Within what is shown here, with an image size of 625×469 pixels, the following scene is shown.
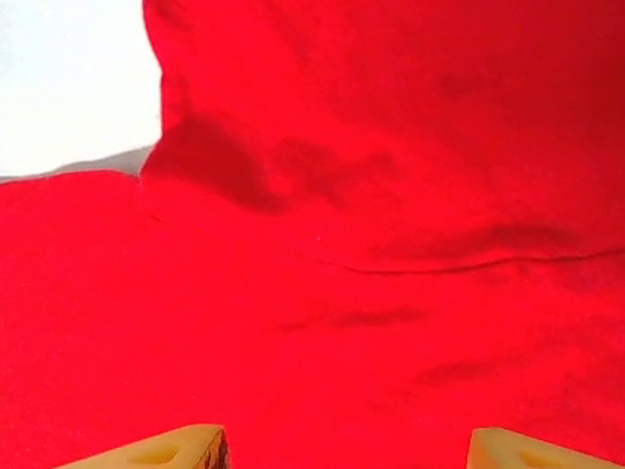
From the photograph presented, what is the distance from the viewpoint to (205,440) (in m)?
0.084

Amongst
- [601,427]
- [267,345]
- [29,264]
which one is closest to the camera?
[601,427]

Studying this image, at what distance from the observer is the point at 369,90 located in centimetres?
16.7

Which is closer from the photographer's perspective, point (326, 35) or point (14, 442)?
point (326, 35)

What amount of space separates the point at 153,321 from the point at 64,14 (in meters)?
0.131

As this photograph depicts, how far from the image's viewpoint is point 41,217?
10.10 inches

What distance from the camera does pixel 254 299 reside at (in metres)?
0.192

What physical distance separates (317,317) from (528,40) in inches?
3.77

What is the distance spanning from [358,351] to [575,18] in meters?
0.103

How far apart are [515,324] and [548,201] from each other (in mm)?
31

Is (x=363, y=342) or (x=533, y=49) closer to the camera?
(x=533, y=49)

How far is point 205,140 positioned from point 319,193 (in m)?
0.048

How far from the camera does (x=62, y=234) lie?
0.248 m

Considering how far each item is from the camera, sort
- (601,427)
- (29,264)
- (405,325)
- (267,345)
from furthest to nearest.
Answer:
(29,264), (267,345), (405,325), (601,427)

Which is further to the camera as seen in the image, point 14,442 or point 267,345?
point 14,442

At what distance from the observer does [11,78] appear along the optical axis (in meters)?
0.270

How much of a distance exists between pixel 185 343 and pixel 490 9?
14.4 cm

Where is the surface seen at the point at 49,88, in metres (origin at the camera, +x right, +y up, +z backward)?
(-0.110, 0.061, -0.254)

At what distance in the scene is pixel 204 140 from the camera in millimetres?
200

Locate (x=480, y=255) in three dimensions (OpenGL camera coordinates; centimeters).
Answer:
(4.3, -0.5, -15.0)

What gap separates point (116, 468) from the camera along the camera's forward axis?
0.076 meters

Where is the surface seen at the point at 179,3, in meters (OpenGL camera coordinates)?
(-0.045, 0.079, -0.206)

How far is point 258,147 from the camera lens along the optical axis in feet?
0.620
